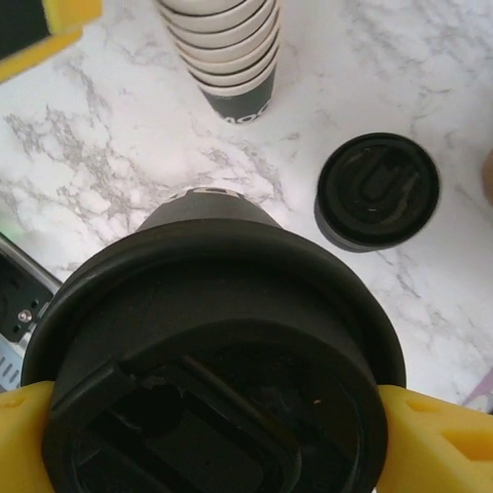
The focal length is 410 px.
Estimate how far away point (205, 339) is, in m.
0.067
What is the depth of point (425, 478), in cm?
6.6
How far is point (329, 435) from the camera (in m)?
0.080
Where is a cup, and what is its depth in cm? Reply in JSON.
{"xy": [221, 21], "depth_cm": 24.7}
